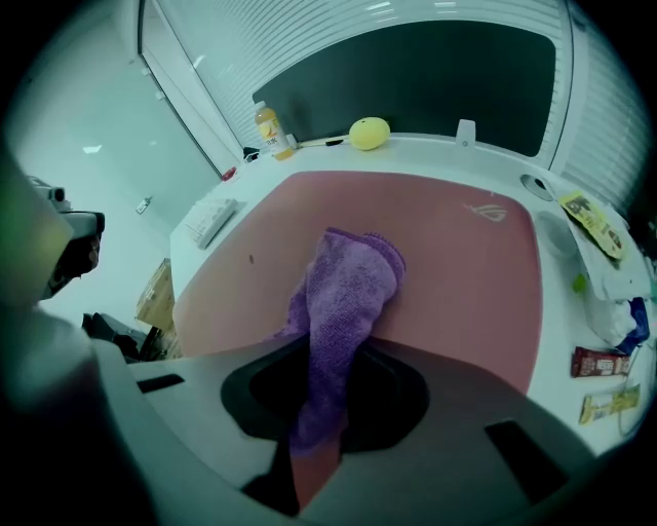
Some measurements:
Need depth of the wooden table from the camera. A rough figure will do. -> Can't see any wooden table
I need the actual distance from the purple terry cloth at pixel (x=347, y=288) to the spot at pixel (x=270, y=140), not the on-screen one. A rough figure will do. -> 21 inches
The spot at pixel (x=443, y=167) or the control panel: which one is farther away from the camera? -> Control panel not visible
